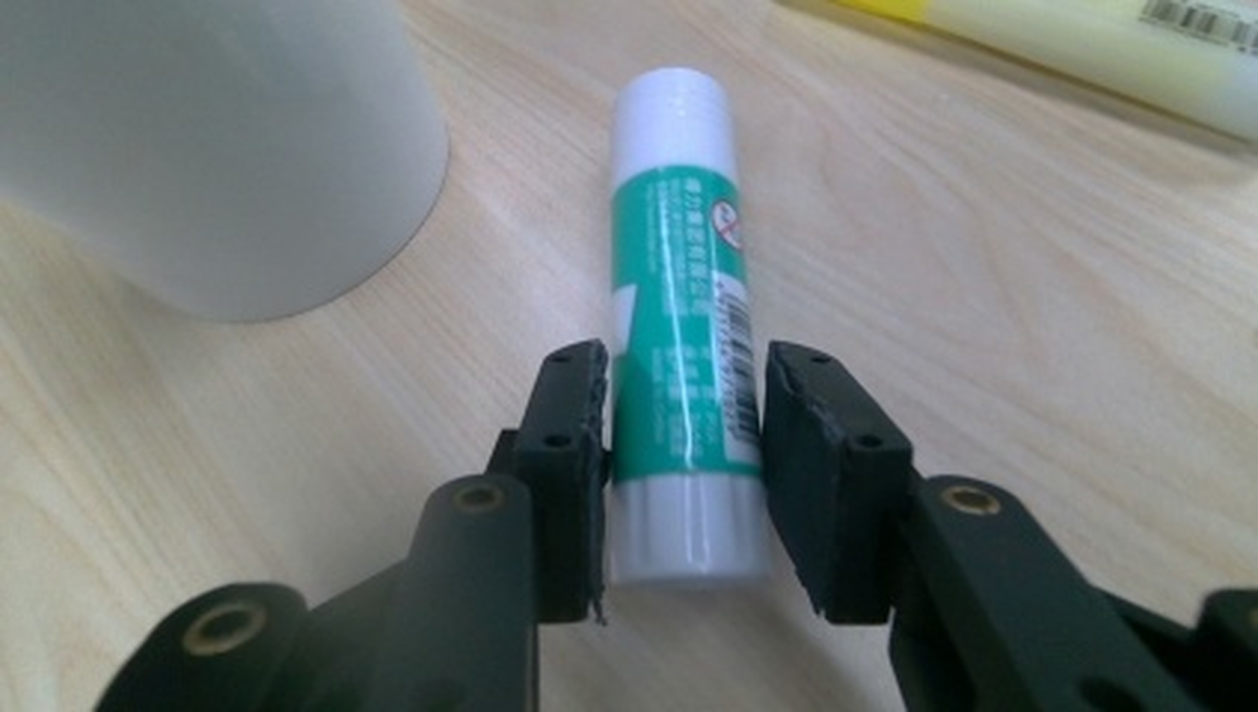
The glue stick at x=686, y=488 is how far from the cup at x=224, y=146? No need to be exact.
9 centimeters
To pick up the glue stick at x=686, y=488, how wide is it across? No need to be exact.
2 centimeters
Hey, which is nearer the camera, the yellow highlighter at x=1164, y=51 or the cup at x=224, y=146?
the cup
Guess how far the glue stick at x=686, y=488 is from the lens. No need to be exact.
9 centimeters
